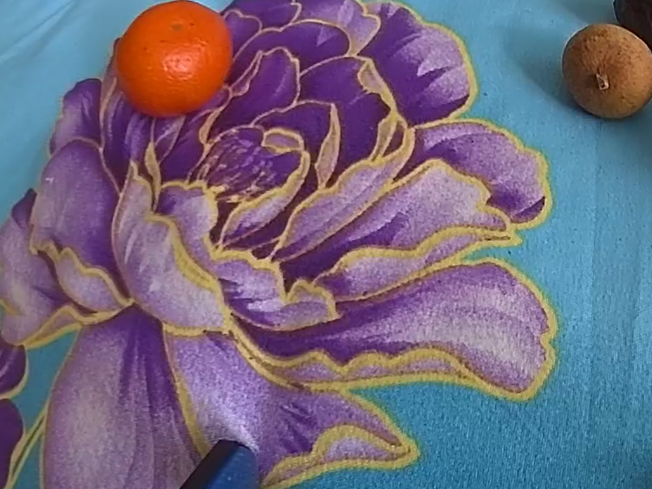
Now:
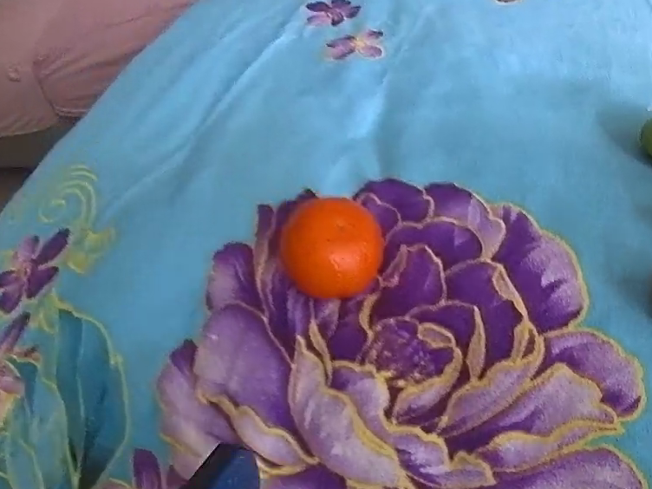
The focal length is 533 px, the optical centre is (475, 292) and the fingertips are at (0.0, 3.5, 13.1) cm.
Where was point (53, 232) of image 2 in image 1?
out of view
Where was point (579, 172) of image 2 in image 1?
out of view
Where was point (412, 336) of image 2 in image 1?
[254, 145]
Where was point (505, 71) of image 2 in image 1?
out of view
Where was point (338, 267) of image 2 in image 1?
[173, 71]
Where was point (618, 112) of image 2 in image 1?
out of view
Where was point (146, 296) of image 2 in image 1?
out of view
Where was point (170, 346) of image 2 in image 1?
[12, 201]
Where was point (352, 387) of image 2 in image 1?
[177, 209]
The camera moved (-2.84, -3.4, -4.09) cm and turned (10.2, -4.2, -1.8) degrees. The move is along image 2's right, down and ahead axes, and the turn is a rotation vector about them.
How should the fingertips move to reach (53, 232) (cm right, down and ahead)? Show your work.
Match in image 1: out of view, so can't triangulate
Depth by eye ≈ 21.7 cm
Right of the camera ≈ -22.5 cm
Down from the camera ≈ -3.2 cm
From the fingertips = (right, down, depth) − fingertips = (-22.5, -3.2, 21.7) − (0.0, 3.5, 13.1) = (-22.5, -6.7, 8.6) cm
Between the fingers? no
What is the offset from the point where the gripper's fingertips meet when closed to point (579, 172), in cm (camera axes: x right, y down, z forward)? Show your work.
Match in image 1: out of view, so can't triangulate
Depth by eye ≈ 23.2 cm
Right of the camera ≈ 4.7 cm
Down from the camera ≈ -5.4 cm
From the fingertips = (right, down, depth) − fingertips = (4.7, -5.4, 23.2) − (0.0, 3.5, 13.1) = (4.7, -8.9, 10.1) cm
Between the fingers? no
